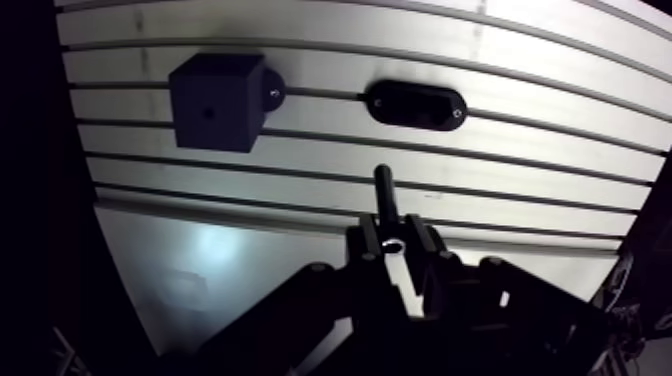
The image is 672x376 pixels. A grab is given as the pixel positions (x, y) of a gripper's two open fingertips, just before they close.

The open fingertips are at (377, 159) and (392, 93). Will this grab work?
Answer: No

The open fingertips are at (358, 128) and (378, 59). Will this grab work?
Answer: No

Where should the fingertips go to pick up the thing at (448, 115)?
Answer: [[417, 130], [427, 77]]

